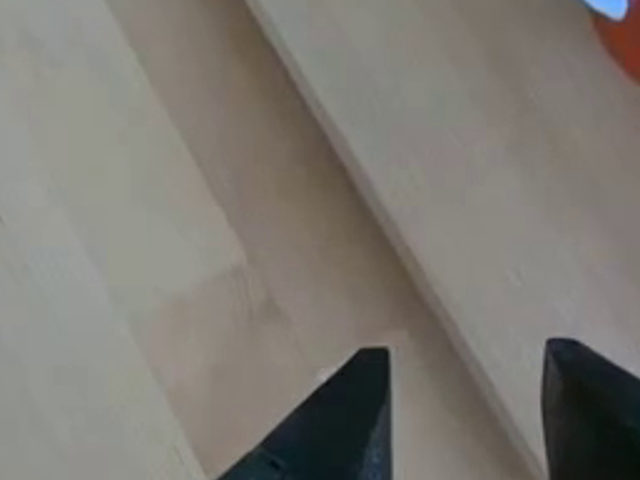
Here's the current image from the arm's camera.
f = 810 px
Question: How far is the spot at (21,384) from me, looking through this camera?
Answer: 26.9 cm.

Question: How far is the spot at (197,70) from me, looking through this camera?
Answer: 31.3 cm.

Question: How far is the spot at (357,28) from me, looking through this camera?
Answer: 27.8 cm.

